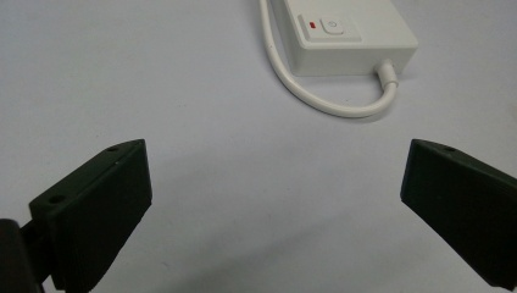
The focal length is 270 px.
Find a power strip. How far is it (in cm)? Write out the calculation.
Position in the image: (342, 34)
Edges: (282, 37), (413, 37)
Span in the image = 413 - 282 = 131 px
Physical span ≈ 9.2 cm
Distance = focal length * physical span / span in the image = 270 * 9.2 / 131 = 19.0 cm
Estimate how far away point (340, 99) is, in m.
0.180
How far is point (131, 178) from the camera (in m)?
0.078
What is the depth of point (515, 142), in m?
0.175
